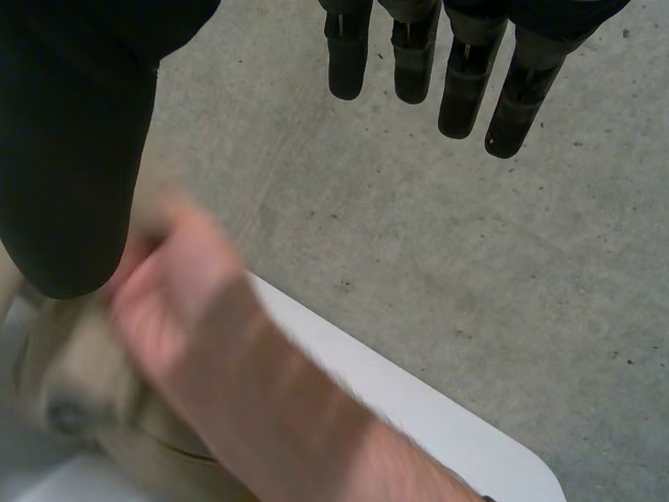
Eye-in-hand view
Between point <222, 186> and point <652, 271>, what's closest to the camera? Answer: point <652, 271>
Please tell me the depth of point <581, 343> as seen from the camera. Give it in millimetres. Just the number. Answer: 635
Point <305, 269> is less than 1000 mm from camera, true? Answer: yes
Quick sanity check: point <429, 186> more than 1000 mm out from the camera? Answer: no
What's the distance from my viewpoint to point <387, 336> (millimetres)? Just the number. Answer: 714
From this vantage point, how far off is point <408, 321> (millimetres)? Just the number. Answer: 700
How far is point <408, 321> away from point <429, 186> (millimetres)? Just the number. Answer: 228
